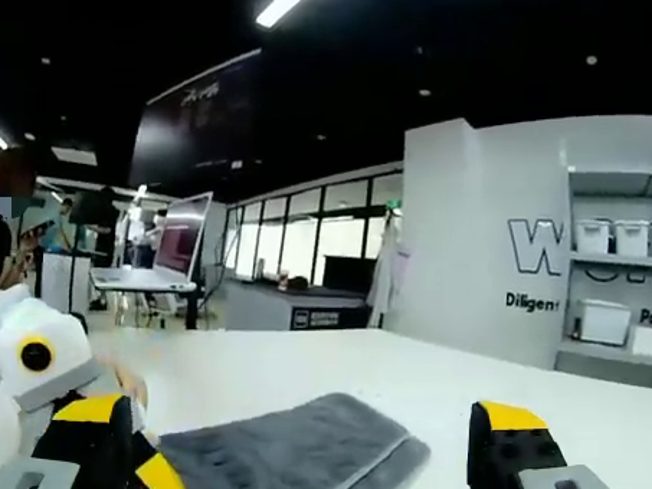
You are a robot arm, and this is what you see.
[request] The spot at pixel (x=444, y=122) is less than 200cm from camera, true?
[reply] no
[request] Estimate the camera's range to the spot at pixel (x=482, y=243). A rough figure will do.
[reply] Maybe 250cm.
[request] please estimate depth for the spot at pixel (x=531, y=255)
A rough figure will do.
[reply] Around 217cm.
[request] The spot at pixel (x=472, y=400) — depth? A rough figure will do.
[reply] Looks like 48cm.
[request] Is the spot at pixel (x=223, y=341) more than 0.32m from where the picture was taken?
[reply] yes
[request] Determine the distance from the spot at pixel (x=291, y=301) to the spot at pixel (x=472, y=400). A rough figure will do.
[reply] It's about 203cm.
